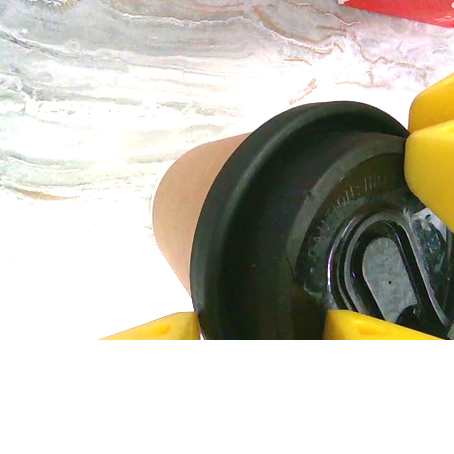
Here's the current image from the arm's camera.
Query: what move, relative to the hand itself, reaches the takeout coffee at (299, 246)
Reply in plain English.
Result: The move is 8 mm right, 24 mm up and 1 mm forward.
